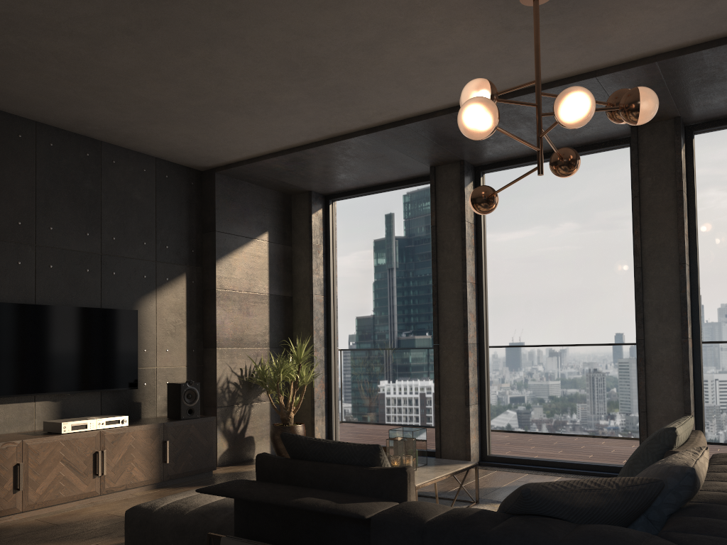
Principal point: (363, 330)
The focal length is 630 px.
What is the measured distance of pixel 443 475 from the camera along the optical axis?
13.5 ft

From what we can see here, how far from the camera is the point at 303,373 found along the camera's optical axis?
6.64 m

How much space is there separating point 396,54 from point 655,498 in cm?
317

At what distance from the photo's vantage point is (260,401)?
22.5ft

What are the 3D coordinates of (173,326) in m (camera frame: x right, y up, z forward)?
(-1.87, 0.03, 6.18)

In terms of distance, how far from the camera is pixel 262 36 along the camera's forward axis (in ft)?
12.5

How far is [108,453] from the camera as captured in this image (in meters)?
4.96

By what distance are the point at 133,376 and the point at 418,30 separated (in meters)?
3.80

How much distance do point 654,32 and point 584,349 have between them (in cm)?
278

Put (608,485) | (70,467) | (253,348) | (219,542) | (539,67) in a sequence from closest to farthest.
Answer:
(608,485), (219,542), (539,67), (70,467), (253,348)

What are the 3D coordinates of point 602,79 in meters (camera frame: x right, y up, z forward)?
(1.67, 1.75, 4.38)

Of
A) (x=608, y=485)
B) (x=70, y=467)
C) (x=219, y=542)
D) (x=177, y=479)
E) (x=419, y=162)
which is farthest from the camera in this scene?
(x=419, y=162)

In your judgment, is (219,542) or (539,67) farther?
(539,67)

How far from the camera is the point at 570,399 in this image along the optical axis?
5.82m

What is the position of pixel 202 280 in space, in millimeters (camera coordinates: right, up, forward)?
(-1669, 512, 6508)

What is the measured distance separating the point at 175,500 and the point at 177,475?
2.31 meters

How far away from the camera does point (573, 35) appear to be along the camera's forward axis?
3.85 meters

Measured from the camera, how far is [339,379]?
731cm

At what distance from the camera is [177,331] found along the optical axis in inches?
244

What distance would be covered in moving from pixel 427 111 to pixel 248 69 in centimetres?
152

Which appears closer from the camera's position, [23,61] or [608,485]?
[608,485]

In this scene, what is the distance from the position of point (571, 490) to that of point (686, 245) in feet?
12.8
